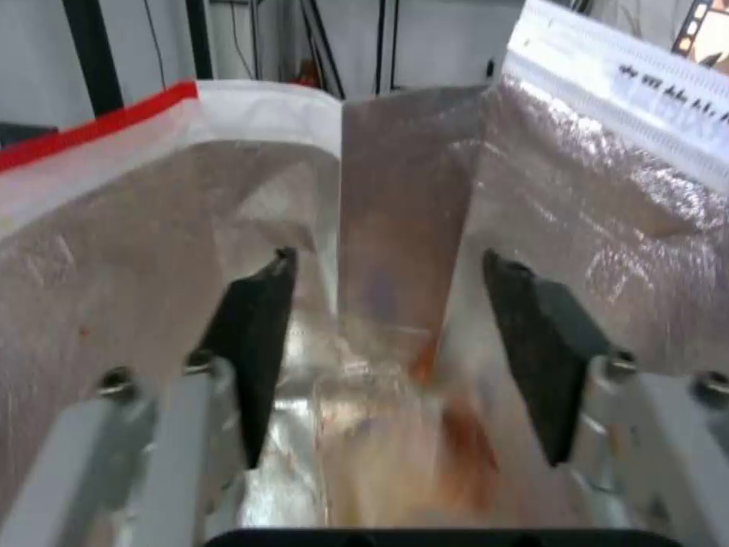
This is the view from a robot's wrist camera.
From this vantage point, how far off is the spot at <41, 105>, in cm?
69.5 cm.
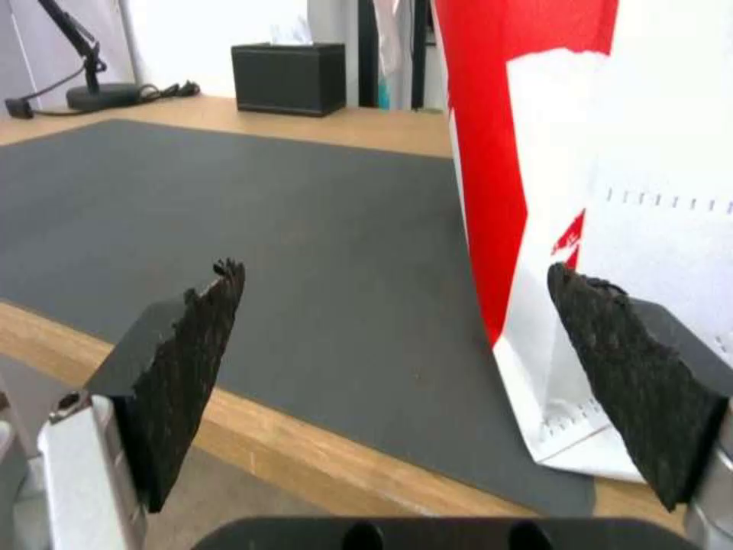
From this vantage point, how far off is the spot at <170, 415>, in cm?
8.6 cm.
